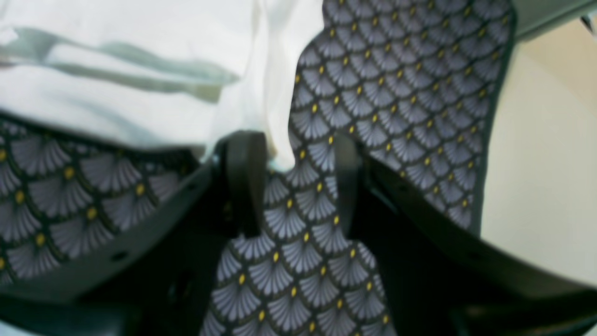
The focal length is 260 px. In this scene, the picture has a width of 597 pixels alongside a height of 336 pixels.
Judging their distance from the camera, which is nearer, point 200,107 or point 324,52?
point 200,107

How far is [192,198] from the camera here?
7.7 cm

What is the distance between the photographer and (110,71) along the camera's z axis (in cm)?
16.0

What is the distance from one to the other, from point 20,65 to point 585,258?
591 mm

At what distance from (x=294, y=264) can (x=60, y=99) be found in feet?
0.599

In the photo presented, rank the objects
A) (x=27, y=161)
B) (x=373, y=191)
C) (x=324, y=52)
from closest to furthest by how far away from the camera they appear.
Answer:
(x=373, y=191) < (x=27, y=161) < (x=324, y=52)

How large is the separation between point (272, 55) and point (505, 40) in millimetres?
269

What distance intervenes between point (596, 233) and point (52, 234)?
0.586 m

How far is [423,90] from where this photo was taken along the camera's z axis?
0.253 meters

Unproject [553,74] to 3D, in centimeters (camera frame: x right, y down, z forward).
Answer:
(36.4, -13.4, 36.0)

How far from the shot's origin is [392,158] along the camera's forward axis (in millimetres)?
231

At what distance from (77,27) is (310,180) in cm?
18.4

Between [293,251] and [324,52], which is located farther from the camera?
[324,52]

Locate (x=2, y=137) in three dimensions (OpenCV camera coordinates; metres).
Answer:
(-0.168, -0.018, 0.141)

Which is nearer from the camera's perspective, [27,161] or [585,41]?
[27,161]

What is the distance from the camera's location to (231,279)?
173 millimetres

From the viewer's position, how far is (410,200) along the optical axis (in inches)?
2.93

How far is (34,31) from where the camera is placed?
0.498ft

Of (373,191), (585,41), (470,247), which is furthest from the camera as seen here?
(585,41)

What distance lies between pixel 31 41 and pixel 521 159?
455 mm

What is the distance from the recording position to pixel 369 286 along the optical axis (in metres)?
0.202

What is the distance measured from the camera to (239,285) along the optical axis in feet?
0.573

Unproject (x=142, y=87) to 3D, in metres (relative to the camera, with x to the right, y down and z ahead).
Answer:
(-0.102, -0.052, 0.166)
